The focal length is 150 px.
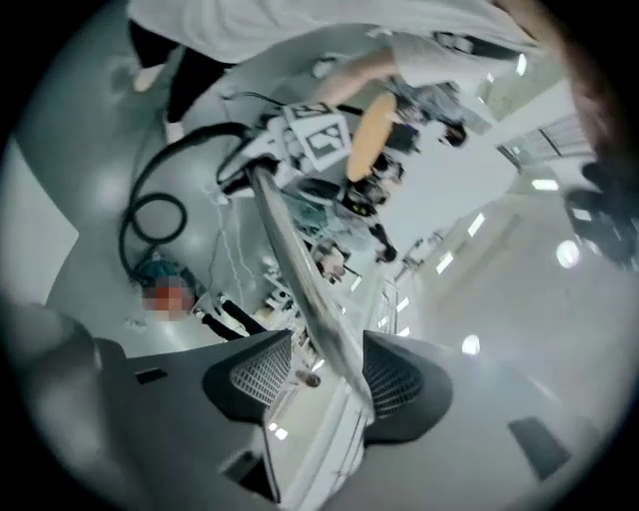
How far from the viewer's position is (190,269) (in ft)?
3.902

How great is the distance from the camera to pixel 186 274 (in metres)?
1.124

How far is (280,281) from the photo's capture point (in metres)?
2.885

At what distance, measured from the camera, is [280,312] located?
3.498 m
